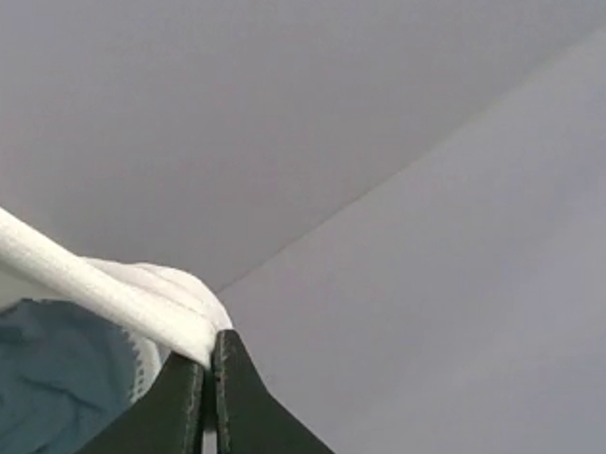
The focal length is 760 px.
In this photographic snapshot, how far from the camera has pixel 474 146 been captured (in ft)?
2.120

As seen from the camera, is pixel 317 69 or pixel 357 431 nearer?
pixel 357 431

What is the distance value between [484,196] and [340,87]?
15.3cm

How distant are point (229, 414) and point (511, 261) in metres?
0.488

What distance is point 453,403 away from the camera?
1.727 ft

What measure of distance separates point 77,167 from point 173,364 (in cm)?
62.8

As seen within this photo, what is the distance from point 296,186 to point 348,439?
0.832 ft

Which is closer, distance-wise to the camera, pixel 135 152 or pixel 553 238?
pixel 553 238

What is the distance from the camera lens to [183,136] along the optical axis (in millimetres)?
688

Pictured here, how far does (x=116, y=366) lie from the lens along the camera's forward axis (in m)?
0.795

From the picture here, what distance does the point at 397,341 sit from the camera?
59.4 cm

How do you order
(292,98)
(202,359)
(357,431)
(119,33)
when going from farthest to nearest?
(292,98) > (119,33) > (357,431) > (202,359)

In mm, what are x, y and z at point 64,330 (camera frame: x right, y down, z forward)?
(-254, 110, 777)

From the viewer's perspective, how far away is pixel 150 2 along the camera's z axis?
0.606m

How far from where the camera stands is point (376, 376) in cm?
59.1

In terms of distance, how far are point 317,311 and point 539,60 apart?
0.280m

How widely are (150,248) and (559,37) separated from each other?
1.405ft

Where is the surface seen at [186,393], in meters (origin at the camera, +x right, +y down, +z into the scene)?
(-0.016, 0.023, 0.104)

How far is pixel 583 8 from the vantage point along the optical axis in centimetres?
60.7

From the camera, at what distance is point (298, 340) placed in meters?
0.680

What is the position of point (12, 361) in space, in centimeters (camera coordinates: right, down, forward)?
(-28.6, 13.2, 71.2)

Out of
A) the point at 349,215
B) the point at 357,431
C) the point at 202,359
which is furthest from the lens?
the point at 349,215

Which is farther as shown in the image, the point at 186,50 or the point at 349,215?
the point at 349,215
